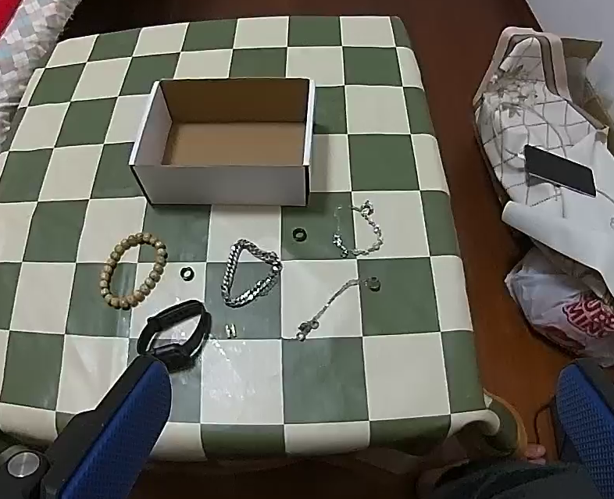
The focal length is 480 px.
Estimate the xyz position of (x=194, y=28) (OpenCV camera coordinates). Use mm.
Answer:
(-175, -325, 653)

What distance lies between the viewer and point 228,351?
1.467ft

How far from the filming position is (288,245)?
1.623 ft

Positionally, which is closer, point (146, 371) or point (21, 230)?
point (146, 371)

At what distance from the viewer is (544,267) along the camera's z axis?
83.9cm

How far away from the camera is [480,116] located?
0.918 metres

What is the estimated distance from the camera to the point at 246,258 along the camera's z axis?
1.603 feet

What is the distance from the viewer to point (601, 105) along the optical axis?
921 millimetres

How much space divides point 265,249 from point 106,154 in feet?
0.799

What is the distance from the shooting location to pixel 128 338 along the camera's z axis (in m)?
0.452

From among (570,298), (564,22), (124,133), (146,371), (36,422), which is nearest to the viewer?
(146,371)

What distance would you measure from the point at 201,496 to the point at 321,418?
0.501 meters

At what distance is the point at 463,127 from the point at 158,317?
94.4 cm

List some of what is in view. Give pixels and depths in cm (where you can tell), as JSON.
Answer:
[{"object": "black band", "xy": [173, 325]}, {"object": "wooden bead bracelet", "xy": [134, 272]}, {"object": "green-and-cream checked table", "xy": [351, 383], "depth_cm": 43.1}, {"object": "thick silver chain", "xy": [251, 274]}, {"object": "open white cardboard box", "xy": [223, 182], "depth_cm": 47.8}, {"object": "phone", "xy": [560, 170], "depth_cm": 81.8}]

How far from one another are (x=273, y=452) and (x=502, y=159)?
715 mm

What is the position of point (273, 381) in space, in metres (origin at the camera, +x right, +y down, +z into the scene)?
(-0.032, 0.121, 0.433)

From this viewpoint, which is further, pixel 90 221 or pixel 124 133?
pixel 124 133

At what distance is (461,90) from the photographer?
118.8 cm
